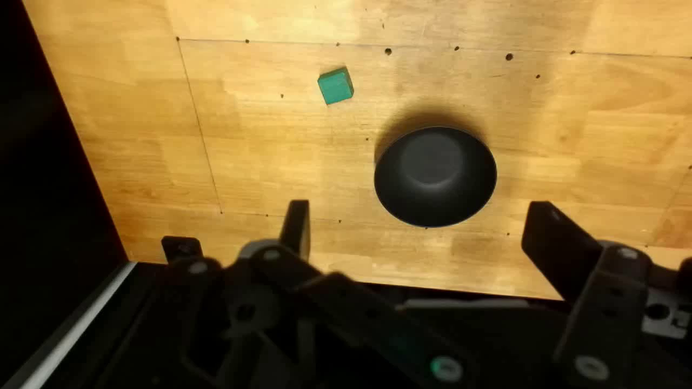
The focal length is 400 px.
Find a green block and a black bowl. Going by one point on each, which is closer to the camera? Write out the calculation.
Green block: pixel (336, 86), depth ~ 44.8 cm
Black bowl: pixel (436, 178), depth ~ 51.8 cm
Depths: 44.8 < 51.8
Answer: green block
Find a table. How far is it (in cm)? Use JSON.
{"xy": [594, 135], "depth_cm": 46.7}
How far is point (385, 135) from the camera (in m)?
0.496
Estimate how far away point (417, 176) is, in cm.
52.0
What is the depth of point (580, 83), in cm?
43.6
